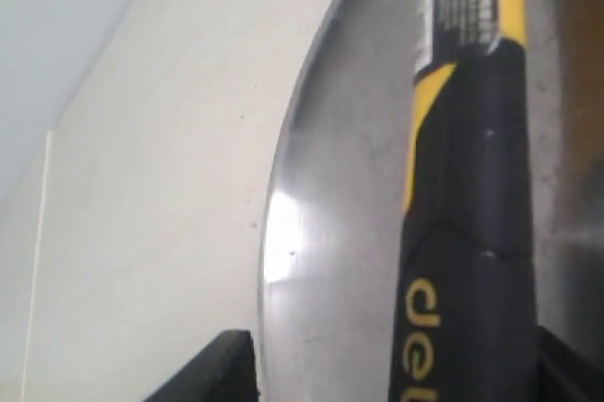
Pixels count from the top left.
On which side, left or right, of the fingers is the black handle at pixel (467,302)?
Right, as far as I can tell.
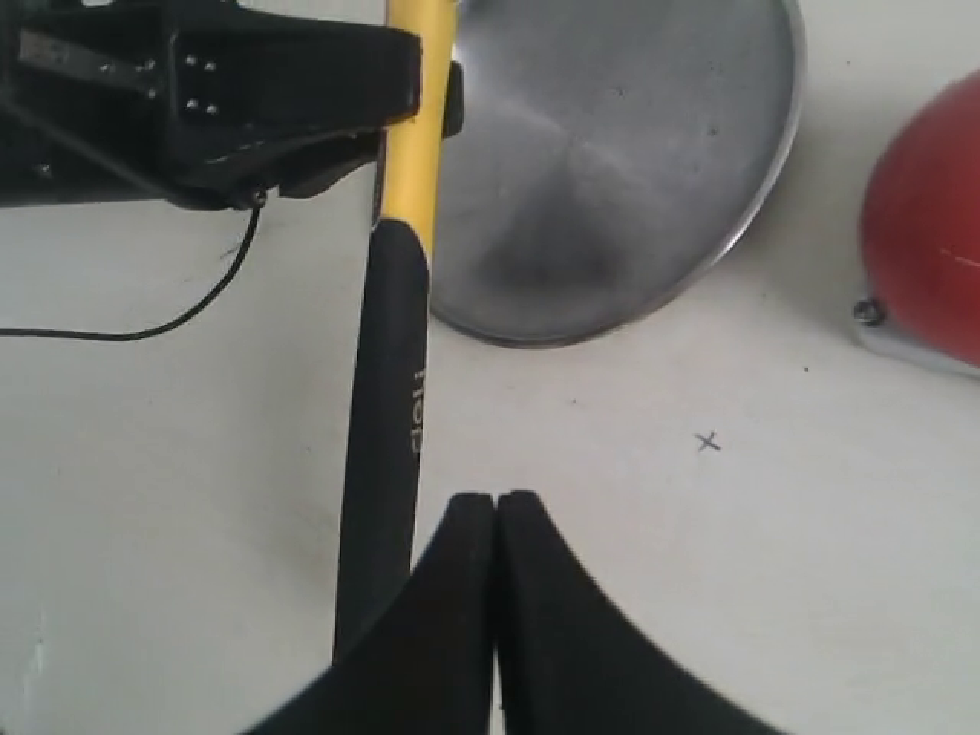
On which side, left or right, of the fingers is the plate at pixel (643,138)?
Right, as far as I can tell.
